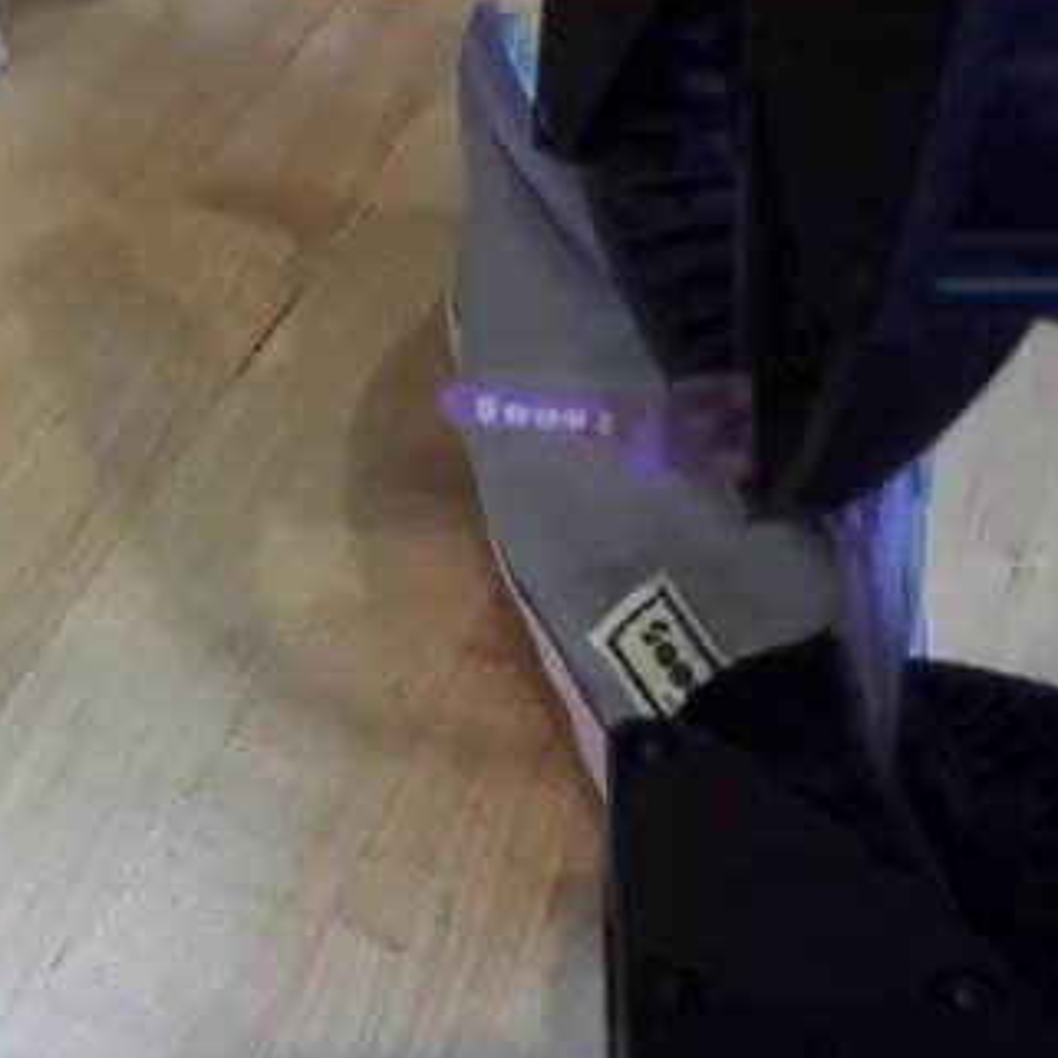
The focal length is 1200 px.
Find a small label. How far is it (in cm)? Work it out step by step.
Position in the image: (664, 657)
Edge pixels: (620, 676), (698, 620)
Size in pixels = √((698 − 620)² + (676 − 620)²) = 96 px
Real size ≈ 1.7 cm
Depth = focal length × real size ÷ size in pixels = 1200 × 1.7 ÷ 96 = 21.2 cm
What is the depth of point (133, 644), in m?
0.29
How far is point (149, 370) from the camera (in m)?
0.33
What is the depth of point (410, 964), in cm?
26.2
